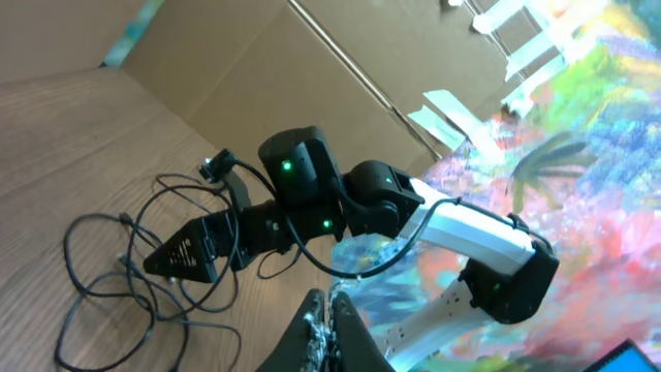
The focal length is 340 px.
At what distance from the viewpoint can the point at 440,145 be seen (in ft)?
3.208

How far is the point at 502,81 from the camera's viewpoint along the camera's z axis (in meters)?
0.900

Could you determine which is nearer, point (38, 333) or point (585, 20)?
point (38, 333)

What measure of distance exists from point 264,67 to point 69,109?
439 mm

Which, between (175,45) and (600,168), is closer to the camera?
(175,45)

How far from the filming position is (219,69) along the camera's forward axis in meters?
0.883

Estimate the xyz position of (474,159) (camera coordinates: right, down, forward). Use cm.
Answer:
(43.0, -8.1, 100.6)

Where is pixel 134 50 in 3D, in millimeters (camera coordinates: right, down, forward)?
(-510, -353, 861)

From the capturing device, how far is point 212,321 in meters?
0.569

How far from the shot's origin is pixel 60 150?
1.882ft

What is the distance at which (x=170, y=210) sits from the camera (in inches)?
26.59

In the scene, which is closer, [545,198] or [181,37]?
[181,37]

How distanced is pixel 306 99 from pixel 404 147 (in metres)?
0.314

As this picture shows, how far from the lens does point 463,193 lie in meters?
1.058

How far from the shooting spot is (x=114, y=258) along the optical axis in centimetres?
51.3

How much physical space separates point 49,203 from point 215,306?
0.303 metres

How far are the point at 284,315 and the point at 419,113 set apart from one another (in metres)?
0.632
